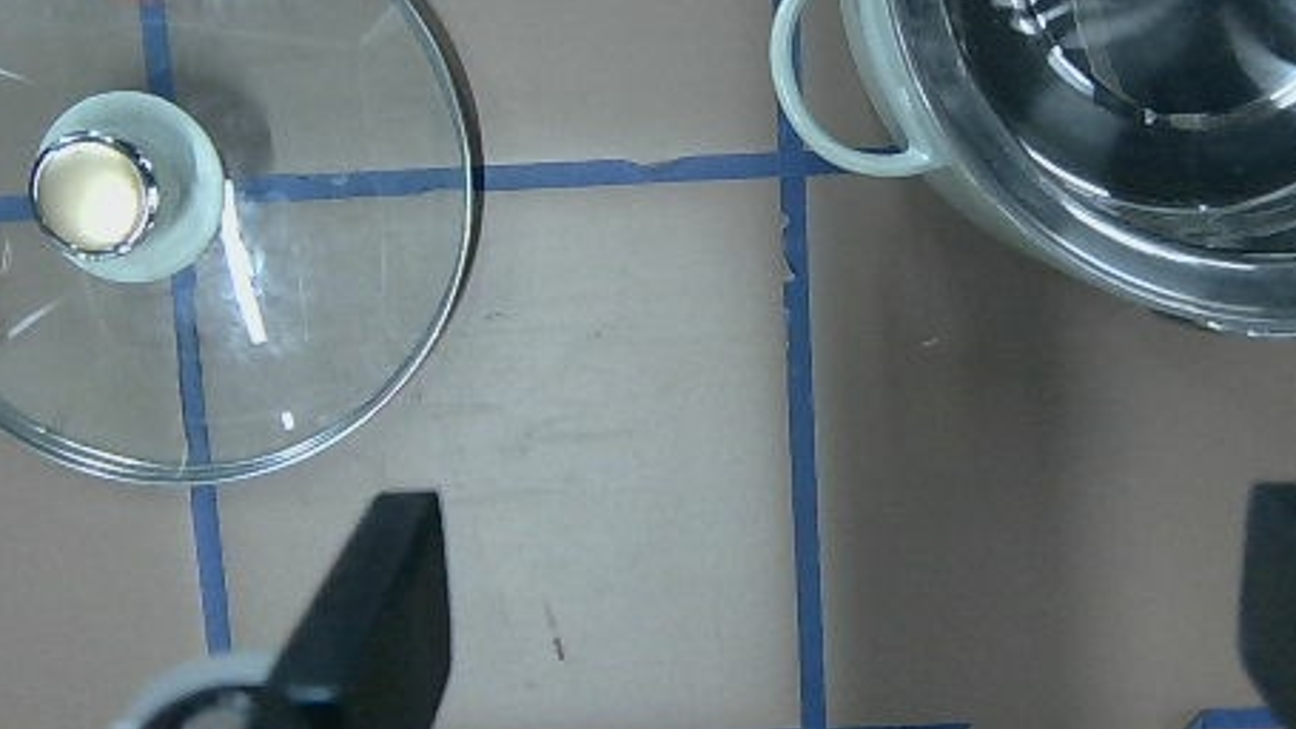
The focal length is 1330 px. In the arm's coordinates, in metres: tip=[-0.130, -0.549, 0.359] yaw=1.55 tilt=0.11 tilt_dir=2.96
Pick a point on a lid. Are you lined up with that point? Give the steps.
Lid: at (163, 135)
Spot straight below the gripper: (783, 209)
Offset right in the image ≈ -0.218 m
Offset up in the image ≈ 0.033 m
Image right, in the arm's axes = (cos(yaw), sin(yaw)) = (cos(1.55), sin(1.55)) = (0.021, 1.000)
Image up, in the arm's axes = (-sin(yaw), cos(yaw)) = (-1.000, 0.021)
Move = offset right * image right + offset up * image up = -0.218 * (0.021, 1.000) + 0.033 * (-1.000, 0.021) = (-0.038, -0.217) m
New position = tip + move = (-0.130, -0.549) + (-0.038, -0.217) = (-0.168, -0.766) m
Distance to move = sqrt((-0.038)^2 + (-0.217)^2) = 0.220 m
Lined up (within 0.02 m)? 0.220 >= 0.02, so no
